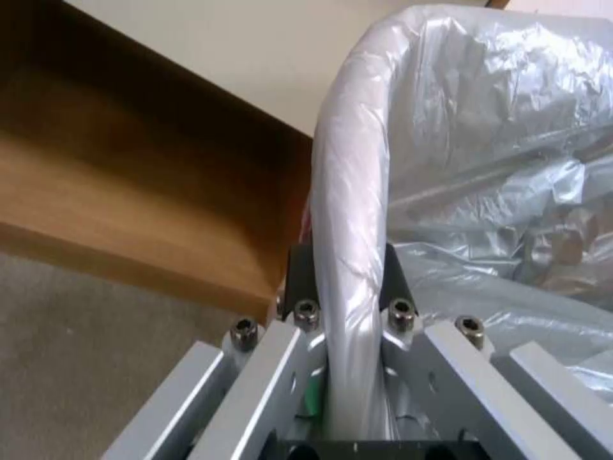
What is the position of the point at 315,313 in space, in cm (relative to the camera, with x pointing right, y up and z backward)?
(0.3, -2.0, -10.1)

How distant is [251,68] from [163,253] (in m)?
0.244

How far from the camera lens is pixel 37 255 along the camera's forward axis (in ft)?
1.213

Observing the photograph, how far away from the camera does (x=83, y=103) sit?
42.7 cm

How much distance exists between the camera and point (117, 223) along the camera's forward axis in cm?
37.7

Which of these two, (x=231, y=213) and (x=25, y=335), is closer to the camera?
(x=25, y=335)

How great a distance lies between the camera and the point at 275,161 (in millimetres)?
583

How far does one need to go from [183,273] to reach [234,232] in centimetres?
9.3

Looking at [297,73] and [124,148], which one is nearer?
[297,73]

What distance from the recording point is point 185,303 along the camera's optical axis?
0.448m

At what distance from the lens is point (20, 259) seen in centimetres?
37.1

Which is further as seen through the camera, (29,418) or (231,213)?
(231,213)

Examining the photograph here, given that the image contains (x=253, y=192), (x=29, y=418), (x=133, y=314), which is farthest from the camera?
(x=253, y=192)

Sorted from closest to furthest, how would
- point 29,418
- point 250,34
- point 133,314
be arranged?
point 250,34
point 29,418
point 133,314

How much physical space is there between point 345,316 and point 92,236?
365 millimetres

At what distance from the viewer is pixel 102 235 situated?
0.361m

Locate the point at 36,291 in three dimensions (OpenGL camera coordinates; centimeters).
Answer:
(-32.2, -5.4, -36.5)

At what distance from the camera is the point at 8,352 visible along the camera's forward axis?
0.329 meters

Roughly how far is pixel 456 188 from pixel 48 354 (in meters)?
0.432

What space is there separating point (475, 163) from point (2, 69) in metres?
0.505

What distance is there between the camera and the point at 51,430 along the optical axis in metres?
0.318

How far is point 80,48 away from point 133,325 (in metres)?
0.330

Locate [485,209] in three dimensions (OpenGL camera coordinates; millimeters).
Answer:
(116, 10, -201)
